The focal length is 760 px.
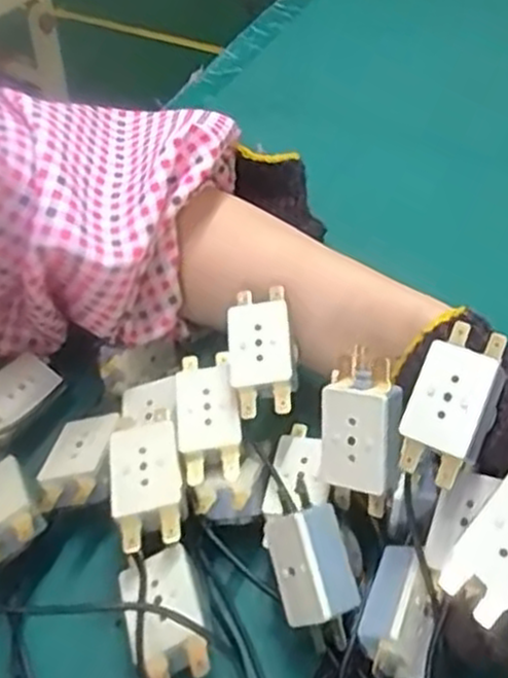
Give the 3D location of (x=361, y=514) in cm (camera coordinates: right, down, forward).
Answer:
(4.5, 7.1, 32.1)

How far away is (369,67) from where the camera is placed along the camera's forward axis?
25.67 inches

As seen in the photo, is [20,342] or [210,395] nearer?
[210,395]

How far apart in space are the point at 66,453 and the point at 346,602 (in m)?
0.14

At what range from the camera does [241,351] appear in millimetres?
338

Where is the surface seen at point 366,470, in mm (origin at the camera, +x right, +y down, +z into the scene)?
(43, 49, 293)

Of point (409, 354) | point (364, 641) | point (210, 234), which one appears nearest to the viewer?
point (364, 641)

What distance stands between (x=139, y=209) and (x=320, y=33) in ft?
1.35

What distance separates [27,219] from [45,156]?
2.8 cm

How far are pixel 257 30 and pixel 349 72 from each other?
0.09 metres

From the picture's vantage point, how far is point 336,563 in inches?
11.65

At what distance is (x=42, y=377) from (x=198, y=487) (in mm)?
105

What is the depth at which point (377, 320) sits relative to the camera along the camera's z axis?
1.117 feet

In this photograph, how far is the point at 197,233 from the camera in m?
0.38

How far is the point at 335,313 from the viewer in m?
0.35

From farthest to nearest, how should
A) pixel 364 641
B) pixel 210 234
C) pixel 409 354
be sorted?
pixel 210 234 > pixel 409 354 > pixel 364 641

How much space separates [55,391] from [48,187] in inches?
4.32

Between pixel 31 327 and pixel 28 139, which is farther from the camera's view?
pixel 31 327

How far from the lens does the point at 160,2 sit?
7.767 feet

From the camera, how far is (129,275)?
34.1cm

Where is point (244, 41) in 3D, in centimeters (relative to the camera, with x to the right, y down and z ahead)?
(-1.0, -25.5, 62.5)

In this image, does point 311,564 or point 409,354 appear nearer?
point 311,564

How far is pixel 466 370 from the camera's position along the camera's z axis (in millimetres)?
278
